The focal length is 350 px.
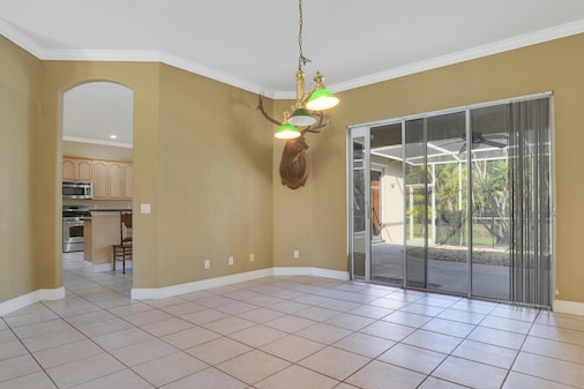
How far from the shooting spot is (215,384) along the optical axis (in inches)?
95.6

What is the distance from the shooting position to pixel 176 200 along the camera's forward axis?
505cm

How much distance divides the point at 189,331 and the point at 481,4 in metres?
4.46

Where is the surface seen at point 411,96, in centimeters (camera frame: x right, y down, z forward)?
(178, -144, 513)

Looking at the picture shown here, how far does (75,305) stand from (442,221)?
4.98 metres

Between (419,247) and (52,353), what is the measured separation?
4.43 metres

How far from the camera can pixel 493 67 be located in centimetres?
441

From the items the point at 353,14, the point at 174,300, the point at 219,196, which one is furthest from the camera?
the point at 219,196

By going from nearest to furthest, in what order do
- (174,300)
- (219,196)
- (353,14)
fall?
1. (353,14)
2. (174,300)
3. (219,196)

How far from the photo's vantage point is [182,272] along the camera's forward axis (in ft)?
16.7

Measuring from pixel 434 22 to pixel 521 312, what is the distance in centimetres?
347

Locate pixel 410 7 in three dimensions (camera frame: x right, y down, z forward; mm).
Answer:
(1244, -1950, 3663)

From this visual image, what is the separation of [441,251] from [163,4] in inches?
180

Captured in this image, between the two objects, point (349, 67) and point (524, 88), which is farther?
point (349, 67)

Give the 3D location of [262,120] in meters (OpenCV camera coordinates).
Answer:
(-0.51, -1.30, 6.24)

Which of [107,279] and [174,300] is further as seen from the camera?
[107,279]

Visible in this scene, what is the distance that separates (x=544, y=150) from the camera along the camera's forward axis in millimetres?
3978

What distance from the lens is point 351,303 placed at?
4430 millimetres

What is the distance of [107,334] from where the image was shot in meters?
3.46

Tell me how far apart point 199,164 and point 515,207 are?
434 cm

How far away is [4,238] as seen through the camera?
415 cm

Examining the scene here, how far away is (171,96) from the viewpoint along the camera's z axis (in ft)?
16.6

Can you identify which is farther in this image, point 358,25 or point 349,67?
point 349,67
